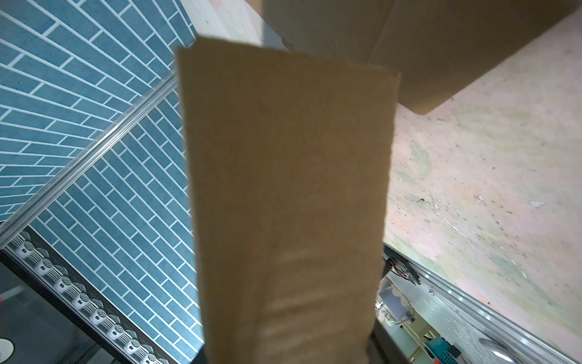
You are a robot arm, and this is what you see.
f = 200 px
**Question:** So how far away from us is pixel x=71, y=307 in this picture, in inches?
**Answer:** 28.2 inches

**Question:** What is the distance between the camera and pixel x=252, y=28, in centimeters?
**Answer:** 25.3 centimeters

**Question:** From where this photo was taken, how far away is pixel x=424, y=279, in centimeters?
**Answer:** 41.5 centimeters

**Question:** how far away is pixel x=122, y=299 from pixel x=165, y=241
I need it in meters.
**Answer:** 0.249 meters

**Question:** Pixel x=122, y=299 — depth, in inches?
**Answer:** 29.0 inches

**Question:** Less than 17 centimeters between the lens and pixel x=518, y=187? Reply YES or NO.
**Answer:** YES

